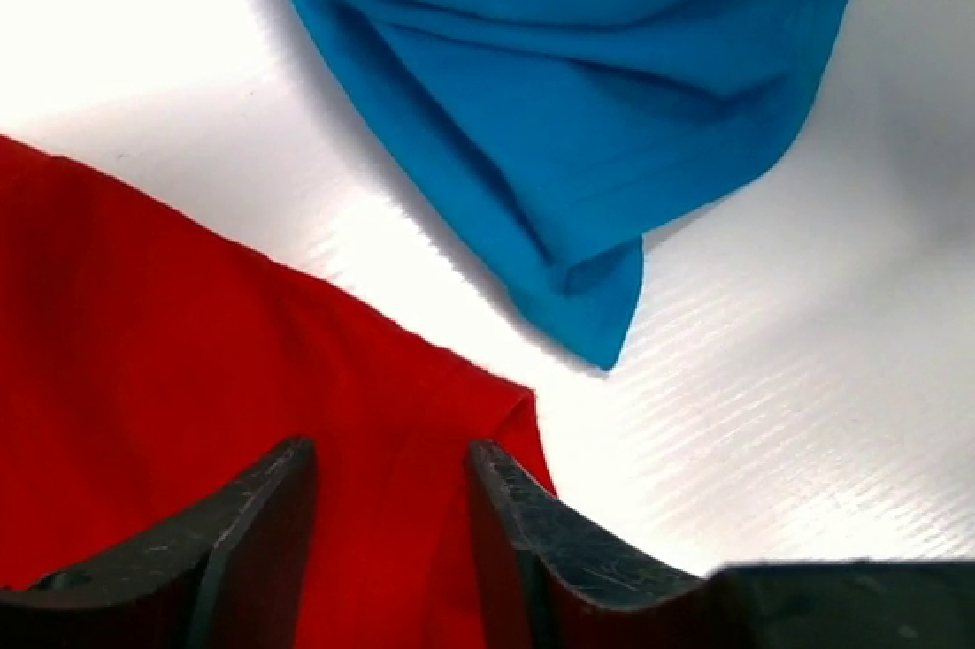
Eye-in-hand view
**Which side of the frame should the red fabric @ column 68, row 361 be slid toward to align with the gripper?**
right

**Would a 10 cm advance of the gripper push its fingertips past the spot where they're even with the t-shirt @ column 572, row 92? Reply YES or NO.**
YES

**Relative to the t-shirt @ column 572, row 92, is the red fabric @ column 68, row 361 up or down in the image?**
down

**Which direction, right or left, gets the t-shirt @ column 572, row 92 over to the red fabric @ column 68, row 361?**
left

